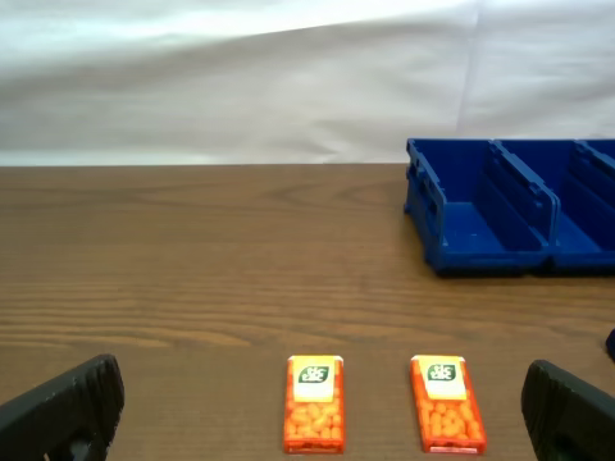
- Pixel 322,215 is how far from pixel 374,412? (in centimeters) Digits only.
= 25.8
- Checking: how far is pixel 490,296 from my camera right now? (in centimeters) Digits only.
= 36.4
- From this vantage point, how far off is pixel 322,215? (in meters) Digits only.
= 0.487
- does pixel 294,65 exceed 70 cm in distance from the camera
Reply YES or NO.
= NO
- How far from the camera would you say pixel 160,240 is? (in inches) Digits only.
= 17.5
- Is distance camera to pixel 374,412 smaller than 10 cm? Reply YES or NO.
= NO
